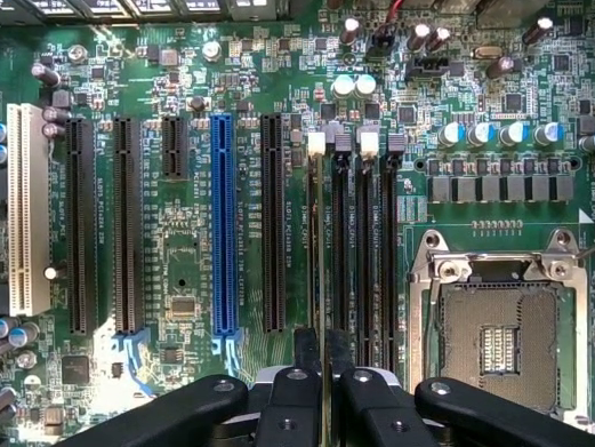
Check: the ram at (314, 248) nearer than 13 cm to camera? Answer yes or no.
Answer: no
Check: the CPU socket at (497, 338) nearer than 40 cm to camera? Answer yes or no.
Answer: yes
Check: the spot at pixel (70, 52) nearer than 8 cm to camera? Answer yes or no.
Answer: no
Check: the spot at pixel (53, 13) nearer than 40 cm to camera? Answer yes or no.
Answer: yes
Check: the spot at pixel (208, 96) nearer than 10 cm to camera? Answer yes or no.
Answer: no
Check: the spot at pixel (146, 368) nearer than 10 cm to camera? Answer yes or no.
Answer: no
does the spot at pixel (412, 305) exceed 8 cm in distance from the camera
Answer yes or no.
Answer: yes
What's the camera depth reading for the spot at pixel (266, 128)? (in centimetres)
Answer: 19
